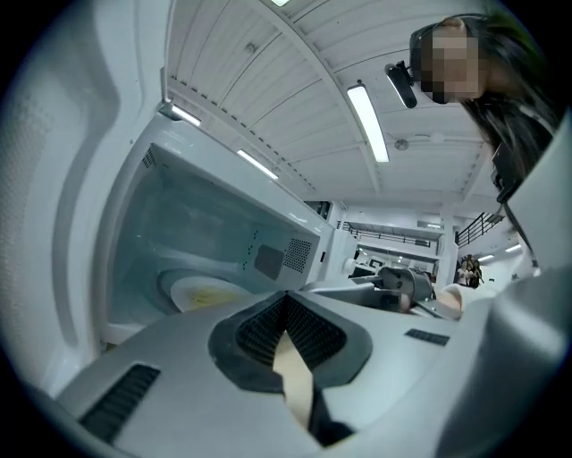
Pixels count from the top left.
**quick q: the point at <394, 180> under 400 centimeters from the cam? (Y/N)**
Y

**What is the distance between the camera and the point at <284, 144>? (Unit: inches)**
Around 112.6 inches.

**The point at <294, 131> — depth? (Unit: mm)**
2400 millimeters from the camera.

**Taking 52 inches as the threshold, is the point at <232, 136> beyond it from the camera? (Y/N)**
Y

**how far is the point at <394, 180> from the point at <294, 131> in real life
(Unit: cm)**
Somewhere around 251.6 centimeters.

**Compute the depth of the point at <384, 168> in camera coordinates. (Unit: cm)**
The point at <384, 168> sits about 241.0 centimeters away.

